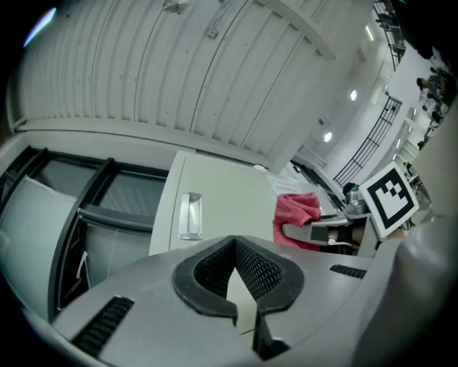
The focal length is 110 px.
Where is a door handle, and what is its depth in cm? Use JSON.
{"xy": [191, 216], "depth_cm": 20.1}
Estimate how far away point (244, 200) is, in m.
0.291
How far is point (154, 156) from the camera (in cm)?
104.1
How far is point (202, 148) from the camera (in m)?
1.220
